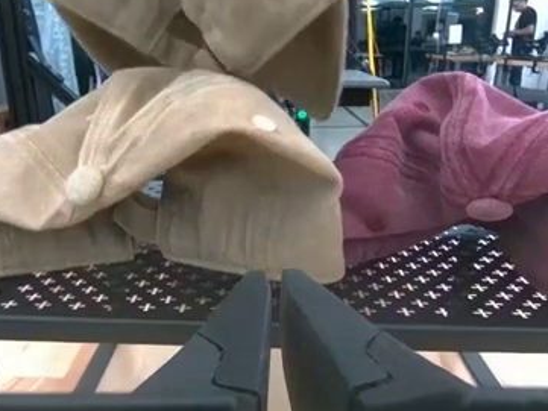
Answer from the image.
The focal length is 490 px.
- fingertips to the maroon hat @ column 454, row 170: 16.6 centimetres
